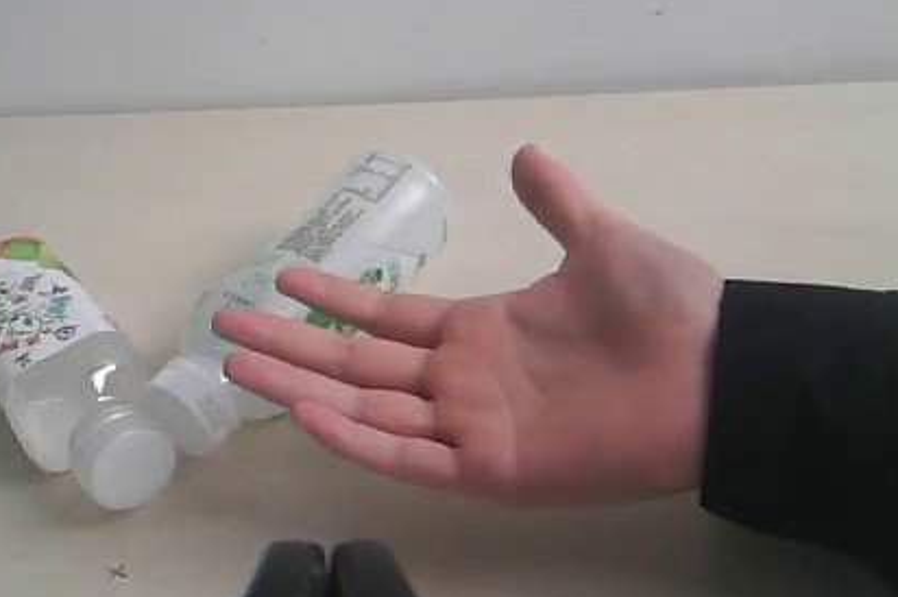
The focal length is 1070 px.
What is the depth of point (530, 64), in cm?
66.7
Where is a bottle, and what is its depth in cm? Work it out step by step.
Position in the image: (66, 375)
Edges: (0, 409), (125, 338)
Apparent span = sqrt((125 - 0)^2 + (409 - 338)^2) = 144 px
True span ≈ 6.1 cm
Depth = focal length * true span / apparent span = 1070 * 6.1 / 144 = 45.3 cm
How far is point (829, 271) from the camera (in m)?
0.481
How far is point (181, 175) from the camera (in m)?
0.694
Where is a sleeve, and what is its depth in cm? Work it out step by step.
Position in the image: (864, 412)
Edges: (861, 560), (874, 292)
Apparent span = sqrt((874 - 861)^2 + (560 - 292)^2) = 268 px
True span ≈ 7.2 cm
Depth = focal length * true span / apparent span = 1070 * 7.2 / 268 = 28.7 cm
